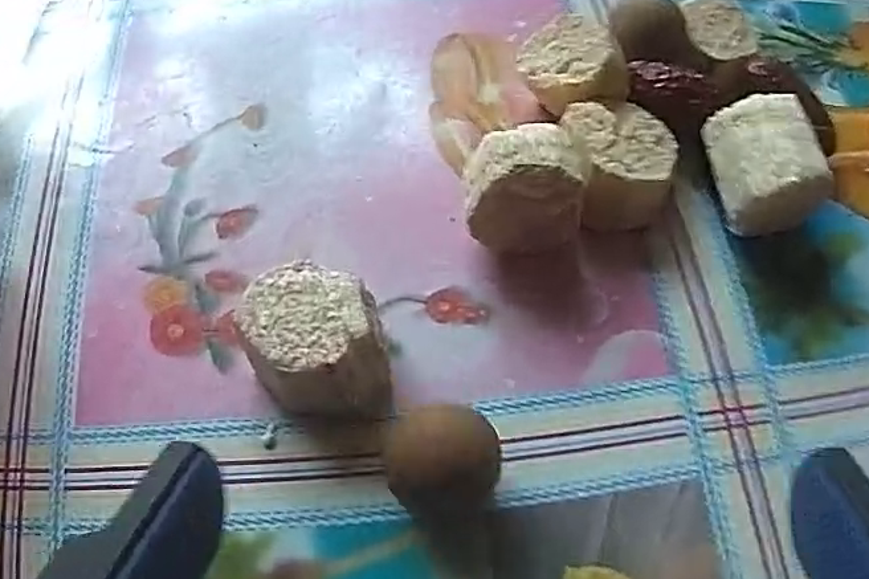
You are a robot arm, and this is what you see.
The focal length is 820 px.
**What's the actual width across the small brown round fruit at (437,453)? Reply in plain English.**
It measures about 0.020 meters.

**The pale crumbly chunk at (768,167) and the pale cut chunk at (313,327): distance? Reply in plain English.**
Approximately 0.105 meters.

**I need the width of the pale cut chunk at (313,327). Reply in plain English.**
Maybe 0.025 meters.

